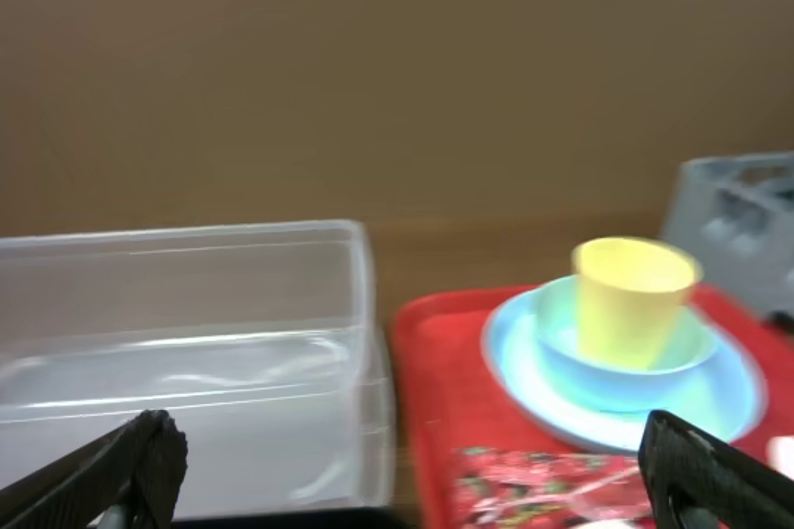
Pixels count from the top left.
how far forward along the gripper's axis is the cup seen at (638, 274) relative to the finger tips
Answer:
Around 229mm to go.
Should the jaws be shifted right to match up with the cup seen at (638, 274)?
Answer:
Yep
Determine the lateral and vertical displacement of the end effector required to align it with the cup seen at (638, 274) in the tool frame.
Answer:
Go 159mm to the right and 81mm down.
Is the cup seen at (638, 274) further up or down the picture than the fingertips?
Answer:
The cup seen at (638, 274) is further up in the picture.
